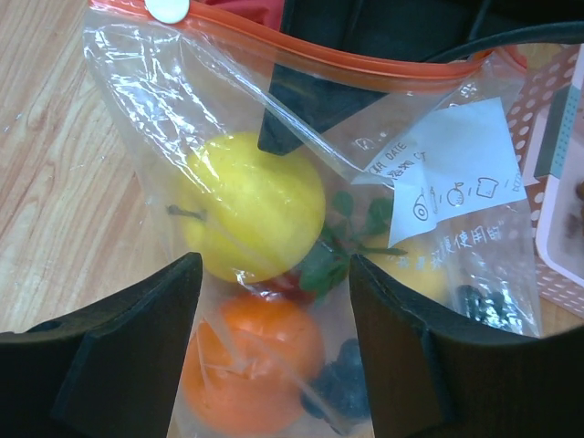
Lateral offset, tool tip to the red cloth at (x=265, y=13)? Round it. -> left: 0.01 m
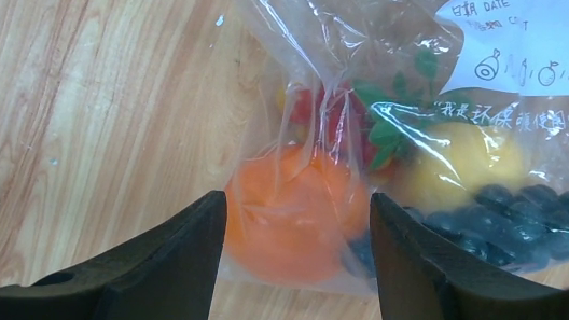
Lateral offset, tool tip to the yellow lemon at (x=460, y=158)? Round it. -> right: 0.07 m
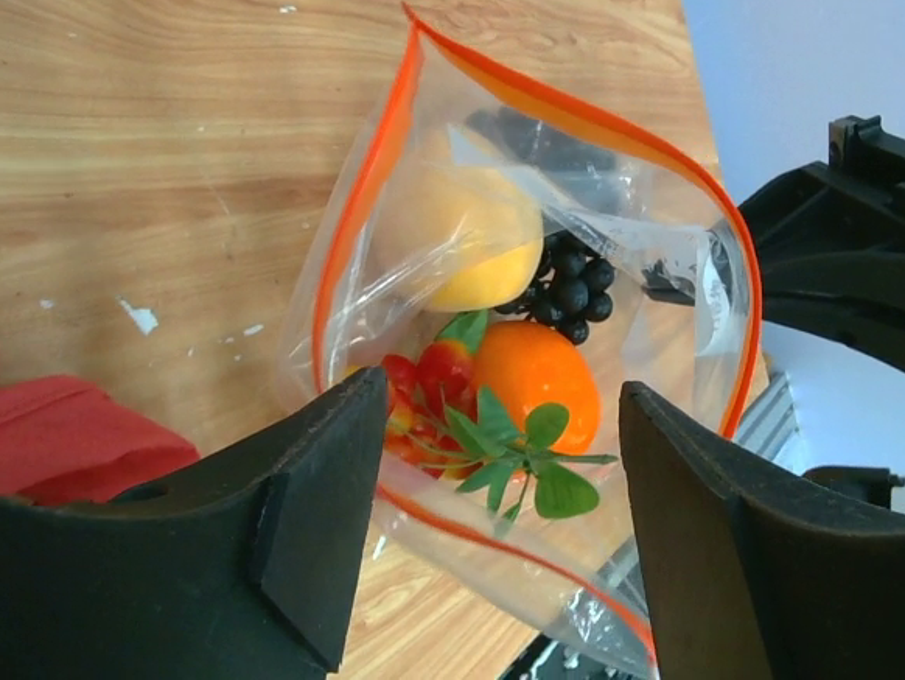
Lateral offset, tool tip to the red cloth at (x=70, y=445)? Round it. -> left: 0.12 m
